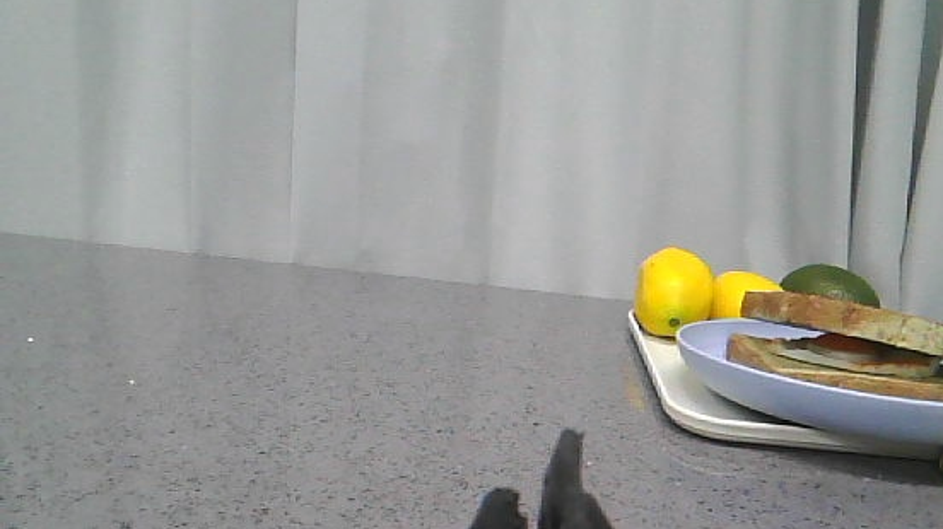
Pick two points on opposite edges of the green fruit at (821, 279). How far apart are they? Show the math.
Physical size ≈ 6.5 cm
Endpoints: (790, 274), (874, 289)
Size in the image = √((874 − 790)² + (289 − 274)²) = 85 px
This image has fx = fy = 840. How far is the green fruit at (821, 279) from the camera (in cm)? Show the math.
Depth = focal length × physical size ÷ size in the image = 840 × 6.5 ÷ 85 = 64.2 cm
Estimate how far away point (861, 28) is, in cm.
73.9
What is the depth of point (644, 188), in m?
0.77
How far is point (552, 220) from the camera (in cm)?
77.9
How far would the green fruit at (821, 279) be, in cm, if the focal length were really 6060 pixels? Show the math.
Depth = focal length × physical size ÷ size in the image = 6060 × 6.5 ÷ 85 = 463.4 cm
